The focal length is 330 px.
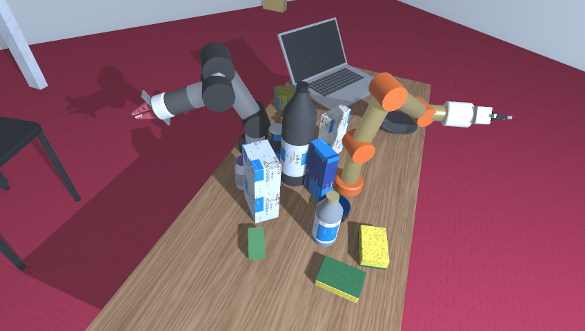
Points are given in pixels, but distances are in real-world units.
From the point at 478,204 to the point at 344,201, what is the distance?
50.66 inches

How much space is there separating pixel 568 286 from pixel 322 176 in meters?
1.423

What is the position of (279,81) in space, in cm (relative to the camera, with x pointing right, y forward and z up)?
(-10.9, 265.1, 67.9)

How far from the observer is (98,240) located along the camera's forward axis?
1.490 m

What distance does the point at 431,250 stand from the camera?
1.571 m

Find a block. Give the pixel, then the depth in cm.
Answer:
(256, 243), 77.4 cm

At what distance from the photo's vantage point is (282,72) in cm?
277.4

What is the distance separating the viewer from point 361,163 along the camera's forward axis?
86.7cm

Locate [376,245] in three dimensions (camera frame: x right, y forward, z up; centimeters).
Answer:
(20.3, 79.1, -19.4)

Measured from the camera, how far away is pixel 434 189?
6.140 ft

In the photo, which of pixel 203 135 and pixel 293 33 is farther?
pixel 203 135

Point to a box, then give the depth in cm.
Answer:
[334, 126], 97.1 cm

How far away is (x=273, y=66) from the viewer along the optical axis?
283.6 cm

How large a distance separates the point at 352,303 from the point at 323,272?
0.090 meters

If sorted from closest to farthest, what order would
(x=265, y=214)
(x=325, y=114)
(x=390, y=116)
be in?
(x=265, y=214) < (x=325, y=114) < (x=390, y=116)

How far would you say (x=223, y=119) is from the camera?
7.299 ft

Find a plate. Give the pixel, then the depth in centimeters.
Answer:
(399, 123), 123.2 centimeters

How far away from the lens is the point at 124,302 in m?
0.688

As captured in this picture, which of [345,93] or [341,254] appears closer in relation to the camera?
[341,254]

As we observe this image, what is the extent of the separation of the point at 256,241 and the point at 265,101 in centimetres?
178.2

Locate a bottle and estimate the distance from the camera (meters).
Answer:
(327,220), 0.748 meters
